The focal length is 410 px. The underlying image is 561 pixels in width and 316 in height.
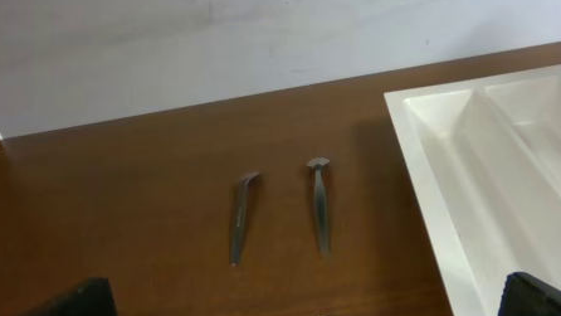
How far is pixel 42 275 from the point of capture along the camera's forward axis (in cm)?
38.5

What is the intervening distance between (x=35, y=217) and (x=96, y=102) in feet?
0.78

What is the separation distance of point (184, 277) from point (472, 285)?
0.735ft

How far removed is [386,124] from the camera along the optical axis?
18.48 inches

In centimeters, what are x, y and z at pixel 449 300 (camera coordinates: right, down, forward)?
(8.7, 7.3, 20.5)

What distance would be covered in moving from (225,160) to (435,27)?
1.141ft

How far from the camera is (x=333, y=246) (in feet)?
1.08

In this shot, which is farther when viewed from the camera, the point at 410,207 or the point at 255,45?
the point at 255,45

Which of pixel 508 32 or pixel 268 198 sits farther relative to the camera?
pixel 508 32

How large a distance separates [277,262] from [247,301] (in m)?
0.04

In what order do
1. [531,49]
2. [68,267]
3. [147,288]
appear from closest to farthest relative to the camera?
[147,288] → [68,267] → [531,49]

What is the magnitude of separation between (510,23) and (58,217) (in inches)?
24.63

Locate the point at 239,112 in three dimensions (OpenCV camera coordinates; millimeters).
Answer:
(-57, -65, 586)

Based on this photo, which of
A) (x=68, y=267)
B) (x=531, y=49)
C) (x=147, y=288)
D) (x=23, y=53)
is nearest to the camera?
(x=147, y=288)

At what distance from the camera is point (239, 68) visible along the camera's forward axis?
61.2cm

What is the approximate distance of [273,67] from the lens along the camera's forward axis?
1.990 ft

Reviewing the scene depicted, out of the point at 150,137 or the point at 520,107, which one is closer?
the point at 520,107

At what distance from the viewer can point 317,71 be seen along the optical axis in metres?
0.60

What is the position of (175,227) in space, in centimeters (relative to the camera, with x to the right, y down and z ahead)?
(-9.9, 6.6, 39.9)

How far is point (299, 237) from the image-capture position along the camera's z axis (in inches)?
13.67

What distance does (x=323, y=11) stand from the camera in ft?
1.84

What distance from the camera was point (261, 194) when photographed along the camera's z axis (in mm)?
412

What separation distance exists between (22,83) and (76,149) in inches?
5.96
